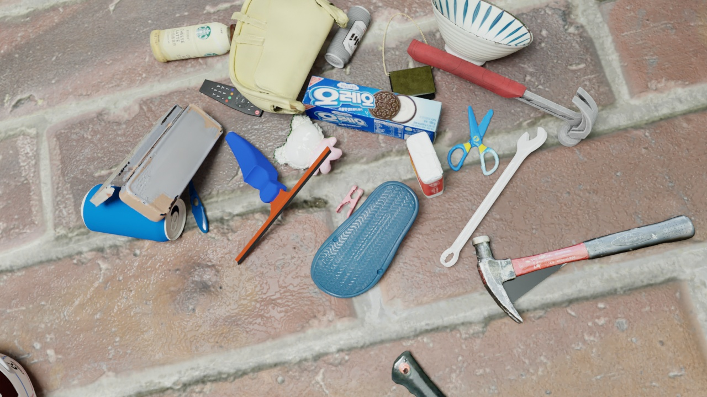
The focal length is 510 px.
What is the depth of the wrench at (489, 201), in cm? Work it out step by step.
Edges: (541, 127), (441, 264)
Real size across the view ≈ 27.0 cm
Apparent size = √((541 − 441)² + (264 − 127)²) = 170 px
Distance from the camera = focal length × real size / apparent size = 510 × 27.0 / 170 = 81.0 cm
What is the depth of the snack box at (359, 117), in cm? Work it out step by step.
Edges: (303, 97), (438, 124)
Real size across the view ≈ 23.0 cm
Apparent size = √((438 − 303)² + (124 − 97)²) = 138 px
Distance from the camera = focal length × real size / apparent size = 510 × 23.0 / 138 = 85.0 cm
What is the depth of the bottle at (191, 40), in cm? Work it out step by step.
Edges: (150, 47), (231, 36)
Real size across the view ≈ 14.6 cm
Apparent size = √((231 − 150)² + (47 − 36)²) = 82 px
Distance from the camera = focal length × real size / apparent size = 510 × 14.6 / 82 = 90.8 cm
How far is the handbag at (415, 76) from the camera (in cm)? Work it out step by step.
Edges: (398, 12), (413, 95)
Real size across the view ≈ 14.9 cm
Apparent size = √((413 − 398)² + (95 − 12)²) = 84 px
Distance from the camera = focal length × real size / apparent size = 510 × 14.9 / 84 = 90.5 cm
